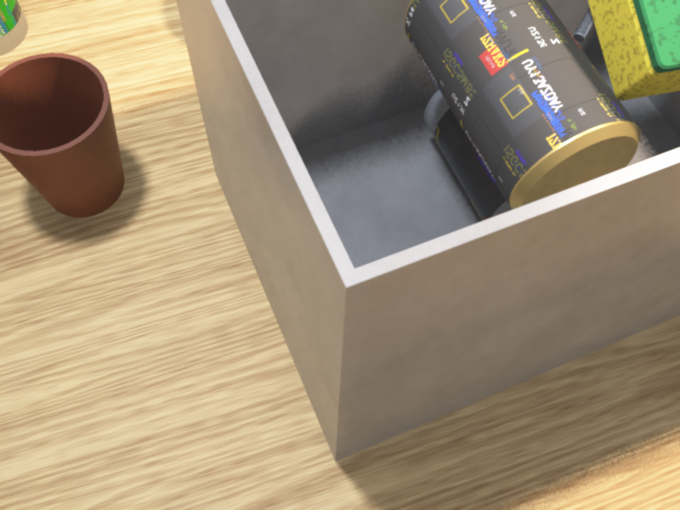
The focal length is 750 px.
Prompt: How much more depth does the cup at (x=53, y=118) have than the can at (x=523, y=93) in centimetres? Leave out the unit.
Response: 12.8

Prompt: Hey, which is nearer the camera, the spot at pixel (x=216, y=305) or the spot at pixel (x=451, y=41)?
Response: spot at pixel (x=451, y=41)

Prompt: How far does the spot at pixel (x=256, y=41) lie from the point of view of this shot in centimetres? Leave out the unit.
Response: 39.5

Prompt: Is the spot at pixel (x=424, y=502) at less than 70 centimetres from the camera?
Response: yes

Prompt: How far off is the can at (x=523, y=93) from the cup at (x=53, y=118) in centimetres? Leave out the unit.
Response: 28.6

